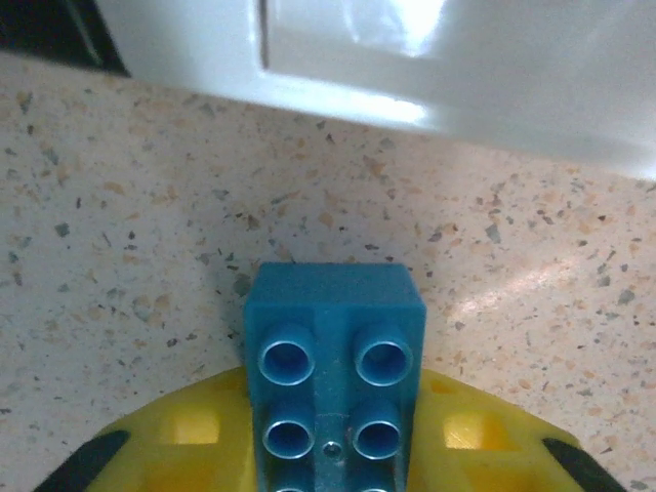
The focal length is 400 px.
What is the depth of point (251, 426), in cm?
7.4
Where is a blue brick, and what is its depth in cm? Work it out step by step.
Pixel: (335, 330)
Opposite edges: (248, 377), (418, 377)
Apparent size = 418 − 248 = 170 px
True size ≈ 3.2 cm
Depth = focal length × true size / apparent size = 400 × 3.2 / 170 = 7.5 cm
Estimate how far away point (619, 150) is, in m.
0.068
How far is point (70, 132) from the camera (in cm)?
7.6
